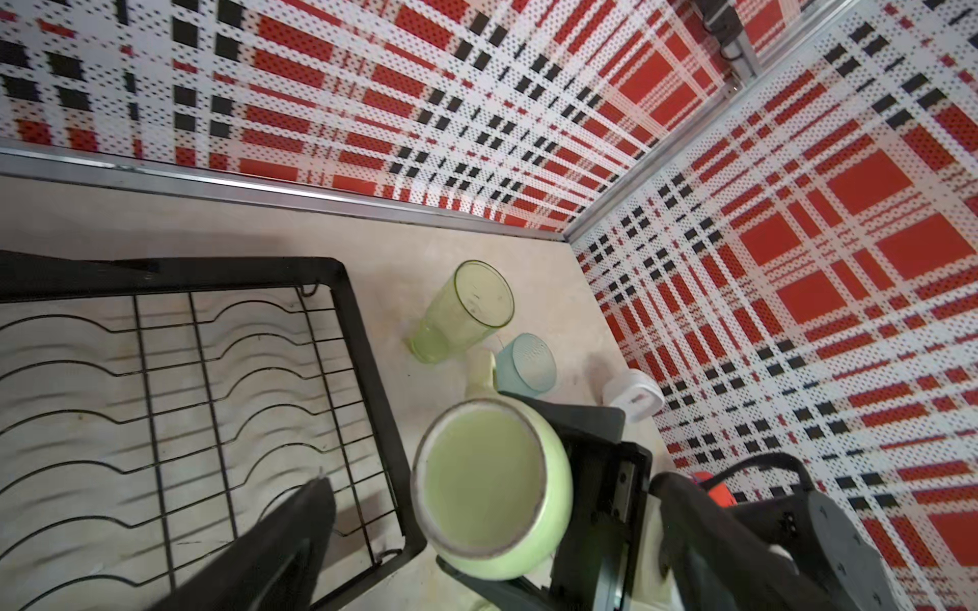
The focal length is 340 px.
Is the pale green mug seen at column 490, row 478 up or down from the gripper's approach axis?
In the gripper's own frame, pointing straight at the pale green mug seen at column 490, row 478 requires the gripper to move down.
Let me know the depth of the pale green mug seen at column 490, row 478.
The pale green mug seen at column 490, row 478 sits about 0.145 metres away.
